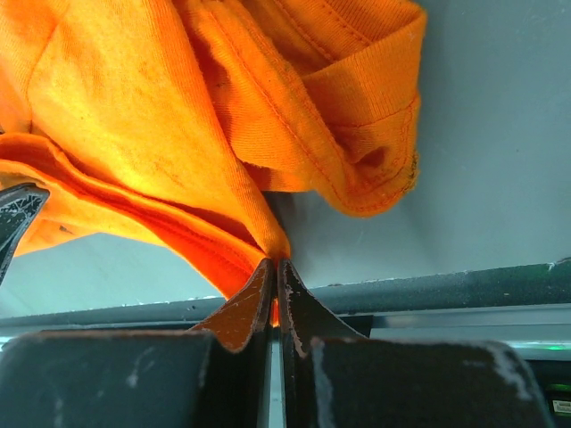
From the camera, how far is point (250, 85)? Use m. 0.083 m.
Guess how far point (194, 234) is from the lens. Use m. 0.153 m.
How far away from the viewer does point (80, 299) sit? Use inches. 12.2 in.
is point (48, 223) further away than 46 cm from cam No.
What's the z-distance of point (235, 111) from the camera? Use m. 0.090 m.
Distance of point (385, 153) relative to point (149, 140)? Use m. 0.077 m.
